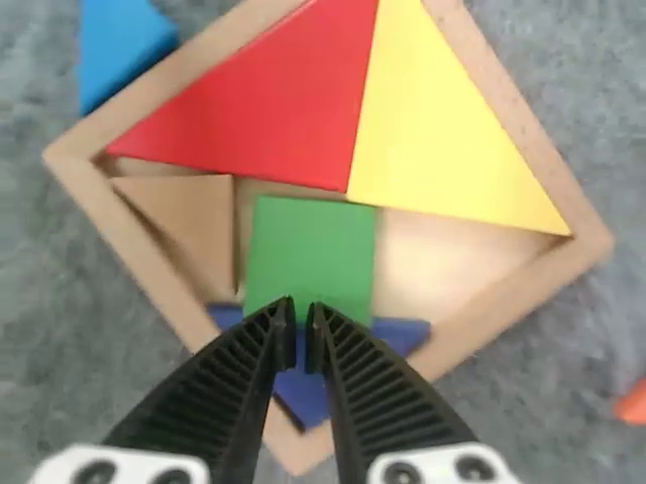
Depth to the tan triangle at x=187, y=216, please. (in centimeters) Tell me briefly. About 13.1 centimeters from the camera.
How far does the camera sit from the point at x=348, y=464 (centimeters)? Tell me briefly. Estimated at 8.3 centimeters.
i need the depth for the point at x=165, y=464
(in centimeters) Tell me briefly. About 7.3 centimeters from the camera.
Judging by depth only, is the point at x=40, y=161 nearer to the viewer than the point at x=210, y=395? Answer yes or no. No
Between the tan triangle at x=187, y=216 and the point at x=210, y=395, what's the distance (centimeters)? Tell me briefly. About 5.8 centimeters, straight-line.
